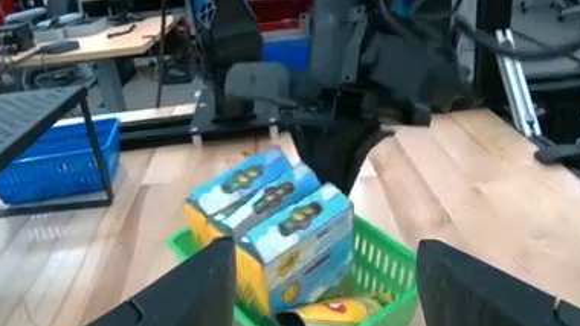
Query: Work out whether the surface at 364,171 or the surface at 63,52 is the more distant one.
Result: surface at 63,52
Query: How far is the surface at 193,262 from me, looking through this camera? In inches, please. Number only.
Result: 3.6
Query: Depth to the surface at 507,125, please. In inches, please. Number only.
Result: 25.5
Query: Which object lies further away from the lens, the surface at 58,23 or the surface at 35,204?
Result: surface at 58,23
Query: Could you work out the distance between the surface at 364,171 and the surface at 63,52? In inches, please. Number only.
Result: 62.7
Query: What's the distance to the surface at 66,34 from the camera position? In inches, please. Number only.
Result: 83.6
